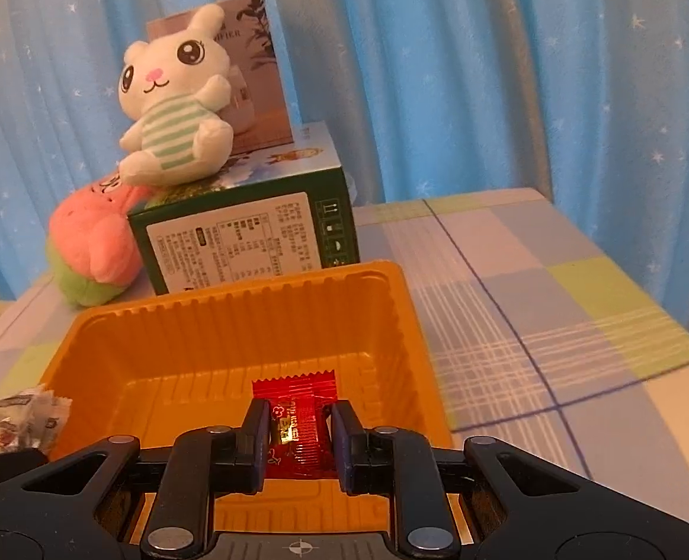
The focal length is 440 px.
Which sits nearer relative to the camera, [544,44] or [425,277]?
[425,277]

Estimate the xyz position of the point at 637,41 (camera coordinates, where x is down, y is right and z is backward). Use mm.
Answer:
(-361, 449, -485)

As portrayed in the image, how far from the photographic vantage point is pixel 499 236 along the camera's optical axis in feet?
1.618

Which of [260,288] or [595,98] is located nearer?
[260,288]

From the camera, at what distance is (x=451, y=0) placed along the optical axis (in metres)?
0.547

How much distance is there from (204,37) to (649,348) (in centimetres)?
49.0

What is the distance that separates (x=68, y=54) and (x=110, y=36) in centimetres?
9.3

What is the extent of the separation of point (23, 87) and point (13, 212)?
384 mm

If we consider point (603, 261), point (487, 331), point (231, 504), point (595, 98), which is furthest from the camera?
point (595, 98)

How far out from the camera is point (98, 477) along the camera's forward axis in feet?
0.215

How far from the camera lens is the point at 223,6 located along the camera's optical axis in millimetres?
403

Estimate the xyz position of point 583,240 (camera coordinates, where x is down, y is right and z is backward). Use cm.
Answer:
(-4.8, 27.8, -45.9)

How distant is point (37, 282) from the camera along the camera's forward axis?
0.596 meters

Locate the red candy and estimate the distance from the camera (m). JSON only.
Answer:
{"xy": [298, 422], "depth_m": 0.134}

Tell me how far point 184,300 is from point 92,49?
0.633 metres

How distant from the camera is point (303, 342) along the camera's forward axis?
340 mm

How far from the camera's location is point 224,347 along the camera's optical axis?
0.340 meters

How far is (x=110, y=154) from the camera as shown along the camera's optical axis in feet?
2.435
